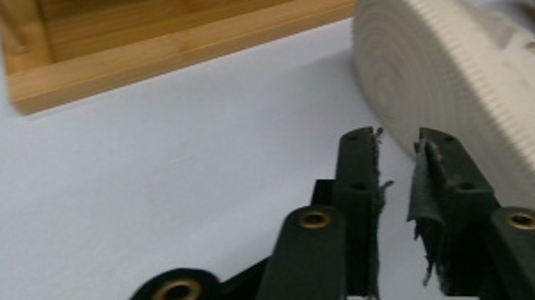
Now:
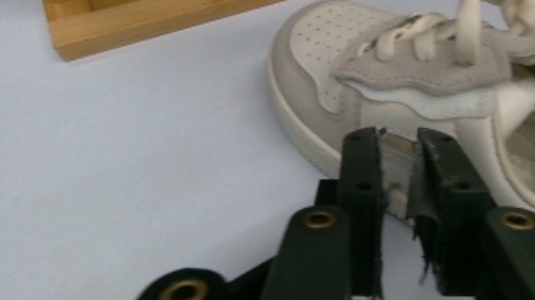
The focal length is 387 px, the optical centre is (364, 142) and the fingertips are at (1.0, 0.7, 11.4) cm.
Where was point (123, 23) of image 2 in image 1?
[86, 75]
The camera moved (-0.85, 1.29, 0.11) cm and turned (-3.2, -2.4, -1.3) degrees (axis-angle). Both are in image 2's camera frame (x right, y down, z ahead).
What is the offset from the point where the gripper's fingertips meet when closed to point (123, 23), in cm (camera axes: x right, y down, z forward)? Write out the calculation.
In image 1: (86, 75)
Lens distortion: small
Corrected for the turn = (86, 75) rotated by (3.2, 2.4, 1.3) degrees = (109, 49)
Shift in y = 49 − 23 = 26 px
Pixels from centre = 49 − 142 = -93 px
Depth = (focal length × move down − pixels from centre × move ahead) / shift = (387 × 1.29 − (-93) × 0.11) / 26 = (499.23 − (-10.23)) / 26 = 509.46 / 26 = 19.6 cm
Right of the camera = (x − centre x) × depth / focal length = (123 − 364) × 19.6 / 387 = -12.2 cm
Down from the camera = (y − centre y) × depth / focal length = (23 − 142) × 19.6 / 387 = -6.0 cm
From the fingertips = (right, down, depth) − fingertips = (-12.2, -6.0, 19.6) − (1.0, 0.7, 11.4) = (-13.2, -6.7, 8.2) cm
Is that point where the fingertips would close? no
